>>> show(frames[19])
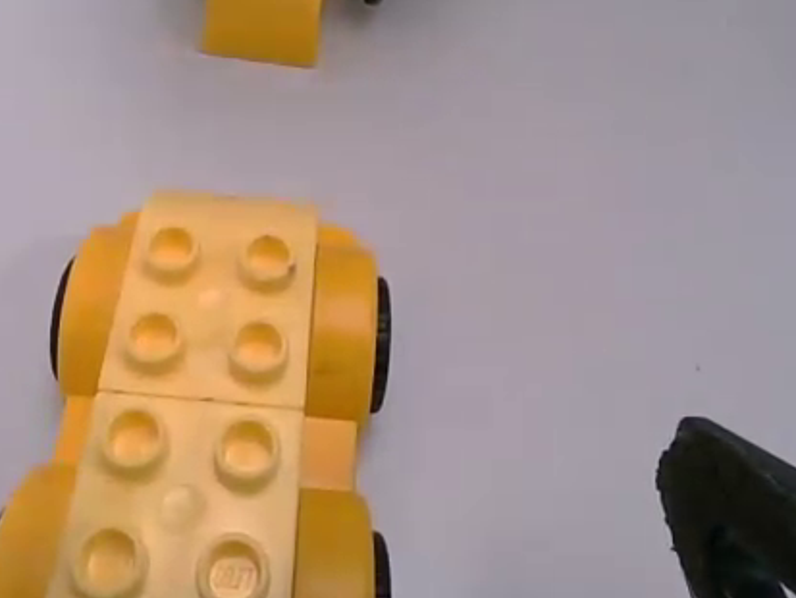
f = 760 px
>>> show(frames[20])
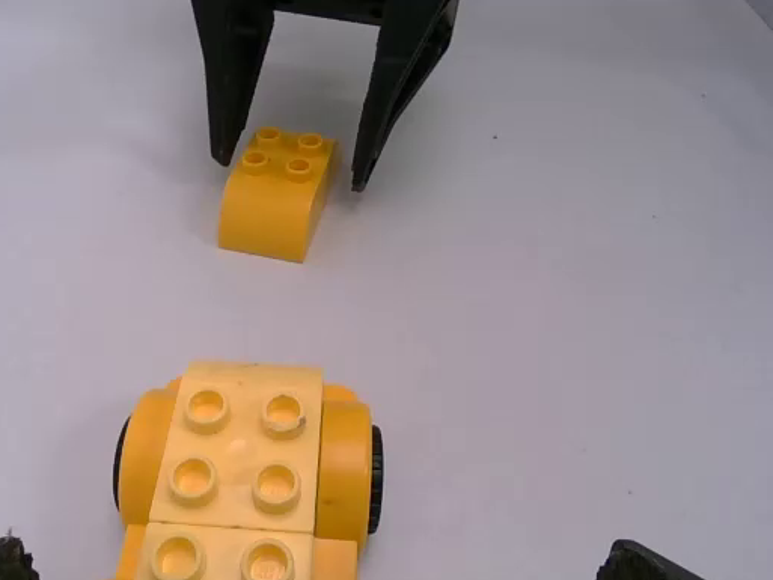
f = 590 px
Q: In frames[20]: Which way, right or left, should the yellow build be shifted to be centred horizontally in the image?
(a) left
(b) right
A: b
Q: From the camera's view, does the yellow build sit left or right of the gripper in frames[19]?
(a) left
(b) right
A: a
